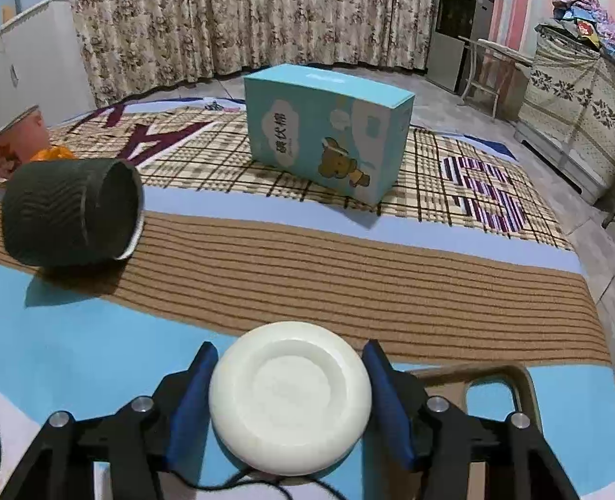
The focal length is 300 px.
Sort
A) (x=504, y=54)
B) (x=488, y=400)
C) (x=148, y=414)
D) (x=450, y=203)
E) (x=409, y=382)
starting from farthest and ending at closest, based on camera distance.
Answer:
(x=504, y=54), (x=450, y=203), (x=488, y=400), (x=409, y=382), (x=148, y=414)

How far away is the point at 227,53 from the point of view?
1781 millimetres

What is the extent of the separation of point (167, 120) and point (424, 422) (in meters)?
0.34

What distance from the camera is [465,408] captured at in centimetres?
10.4

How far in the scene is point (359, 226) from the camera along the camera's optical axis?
17.9cm

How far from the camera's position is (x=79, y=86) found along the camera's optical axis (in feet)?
3.69

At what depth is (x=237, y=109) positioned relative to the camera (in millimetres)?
299

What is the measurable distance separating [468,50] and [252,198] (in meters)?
2.62

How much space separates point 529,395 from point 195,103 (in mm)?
394

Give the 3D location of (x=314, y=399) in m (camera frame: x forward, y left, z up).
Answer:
(0.094, -0.003, -0.050)

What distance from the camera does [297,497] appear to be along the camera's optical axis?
0.268ft

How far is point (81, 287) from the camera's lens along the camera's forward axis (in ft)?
0.45

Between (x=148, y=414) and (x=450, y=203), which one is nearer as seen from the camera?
(x=148, y=414)

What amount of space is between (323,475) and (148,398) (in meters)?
0.07

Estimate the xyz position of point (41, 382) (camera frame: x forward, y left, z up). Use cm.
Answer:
(9.4, 13.2, -6.4)

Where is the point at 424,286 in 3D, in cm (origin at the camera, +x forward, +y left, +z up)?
(15.0, -6.2, -1.8)

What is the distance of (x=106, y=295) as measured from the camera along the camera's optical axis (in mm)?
135

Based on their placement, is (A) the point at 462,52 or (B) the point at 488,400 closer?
(B) the point at 488,400

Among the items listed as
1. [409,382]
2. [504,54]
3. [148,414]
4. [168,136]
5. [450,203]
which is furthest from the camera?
[504,54]

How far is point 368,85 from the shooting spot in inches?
6.59

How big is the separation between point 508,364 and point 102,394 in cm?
18.5

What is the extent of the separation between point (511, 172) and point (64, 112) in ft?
6.13

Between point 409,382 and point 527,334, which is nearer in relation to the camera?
point 409,382
